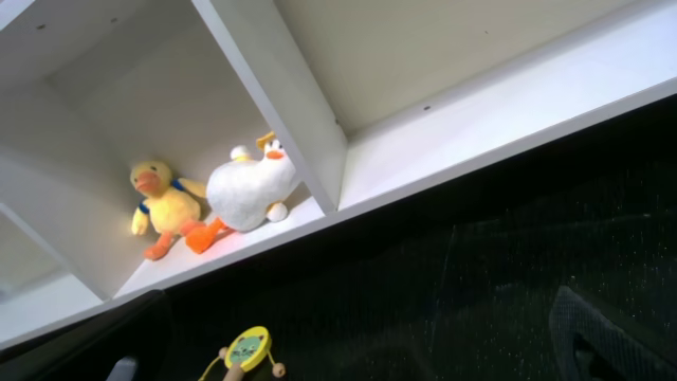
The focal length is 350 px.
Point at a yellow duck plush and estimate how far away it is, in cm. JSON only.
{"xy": [170, 206], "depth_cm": 47.4}
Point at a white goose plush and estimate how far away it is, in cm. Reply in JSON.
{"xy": [250, 185], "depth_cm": 35.2}
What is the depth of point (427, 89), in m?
0.461
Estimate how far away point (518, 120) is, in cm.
30.1
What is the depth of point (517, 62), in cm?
41.3
